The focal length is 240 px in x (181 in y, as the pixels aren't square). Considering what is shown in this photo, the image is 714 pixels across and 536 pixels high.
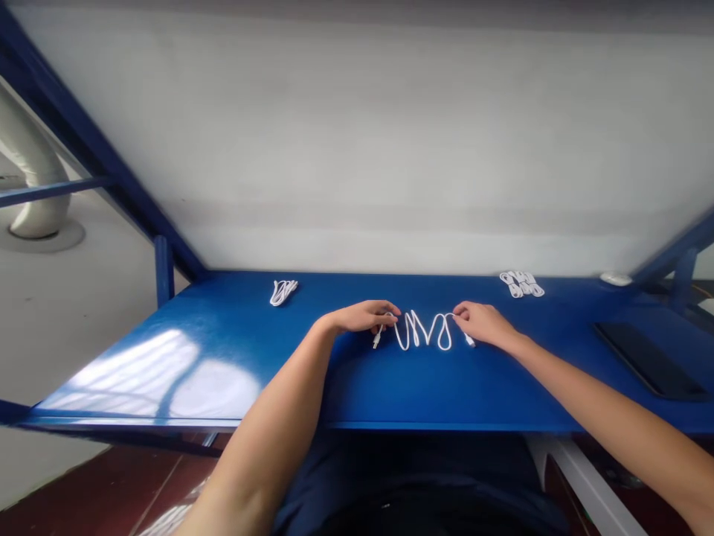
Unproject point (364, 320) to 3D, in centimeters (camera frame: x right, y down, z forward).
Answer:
(1.4, 10.9, 37.7)

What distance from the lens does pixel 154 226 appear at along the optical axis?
1.881 feet

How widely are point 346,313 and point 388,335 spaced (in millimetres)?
107

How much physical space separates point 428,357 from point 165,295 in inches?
24.26

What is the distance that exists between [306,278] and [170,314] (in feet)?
0.933

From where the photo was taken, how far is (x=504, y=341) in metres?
0.347

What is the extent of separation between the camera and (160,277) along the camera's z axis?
622 millimetres

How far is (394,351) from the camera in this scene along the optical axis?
40.4 centimetres

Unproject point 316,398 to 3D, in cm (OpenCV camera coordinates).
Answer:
(-5.0, 22.3, 31.9)

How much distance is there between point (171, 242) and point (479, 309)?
68.7 cm

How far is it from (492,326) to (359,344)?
23.0 centimetres

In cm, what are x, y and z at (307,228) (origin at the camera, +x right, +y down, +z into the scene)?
(-10.7, -11.6, 55.4)

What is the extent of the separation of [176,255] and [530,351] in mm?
766

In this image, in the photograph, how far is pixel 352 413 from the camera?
34.2cm

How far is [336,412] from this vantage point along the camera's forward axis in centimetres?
34.7

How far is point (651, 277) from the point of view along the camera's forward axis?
52.9 centimetres

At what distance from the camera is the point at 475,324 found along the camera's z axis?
15.21 inches

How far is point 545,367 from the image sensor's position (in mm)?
301
